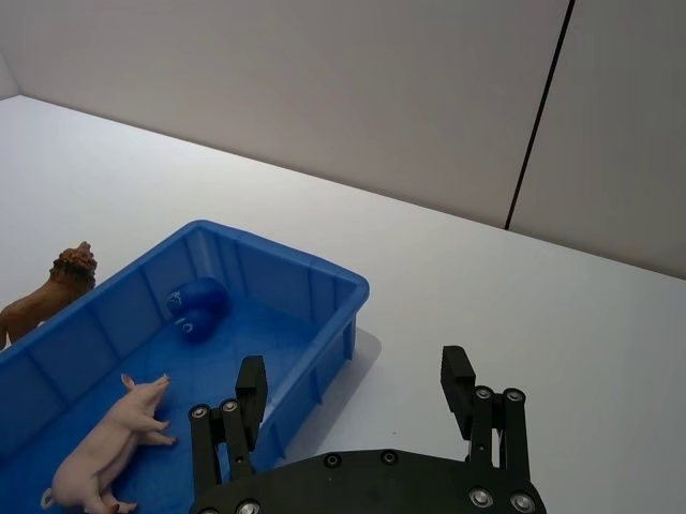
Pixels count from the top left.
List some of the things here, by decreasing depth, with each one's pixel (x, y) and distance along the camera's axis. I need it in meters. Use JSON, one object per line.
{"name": "blue plastic bin", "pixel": [296, 310], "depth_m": 0.370}
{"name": "blue toy", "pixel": [197, 306], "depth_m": 0.351}
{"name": "brown lion figurine", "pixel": [72, 274], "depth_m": 0.347}
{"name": "pink pig figurine", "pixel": [85, 478], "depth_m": 0.242}

